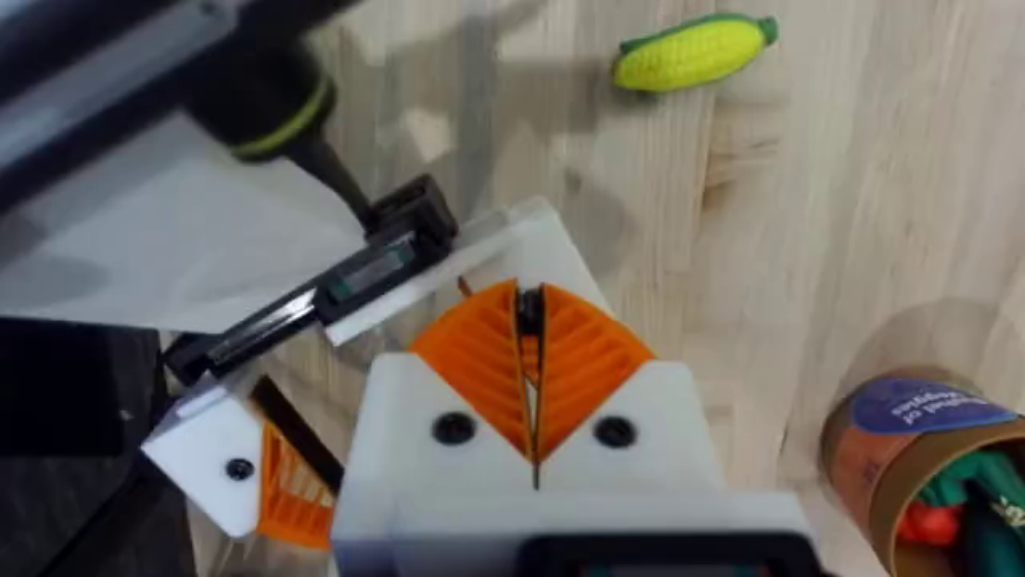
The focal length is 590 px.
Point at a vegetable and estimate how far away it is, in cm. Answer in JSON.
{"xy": [697, 53], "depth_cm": 32.4}
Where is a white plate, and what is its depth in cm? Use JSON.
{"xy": [529, 241], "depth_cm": 19.4}
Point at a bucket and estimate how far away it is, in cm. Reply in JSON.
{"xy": [905, 457], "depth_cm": 36.0}
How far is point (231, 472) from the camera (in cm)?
21.8
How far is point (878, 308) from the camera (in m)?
0.415
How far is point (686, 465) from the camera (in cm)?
11.0
